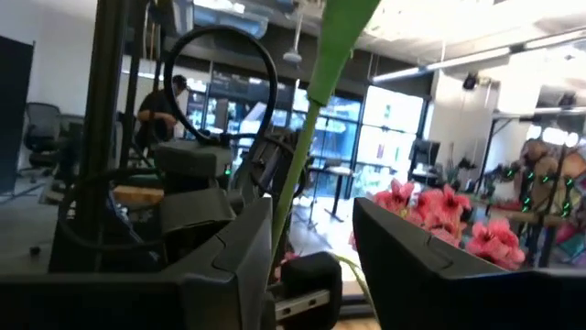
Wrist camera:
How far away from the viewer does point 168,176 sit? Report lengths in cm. 24.8 cm
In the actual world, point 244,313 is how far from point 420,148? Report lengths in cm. 453.2 cm
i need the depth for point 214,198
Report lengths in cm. 21.3 cm
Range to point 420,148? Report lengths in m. 4.202 m
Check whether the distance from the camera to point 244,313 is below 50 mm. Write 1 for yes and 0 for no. 0
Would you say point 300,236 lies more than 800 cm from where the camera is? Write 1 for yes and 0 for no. 0
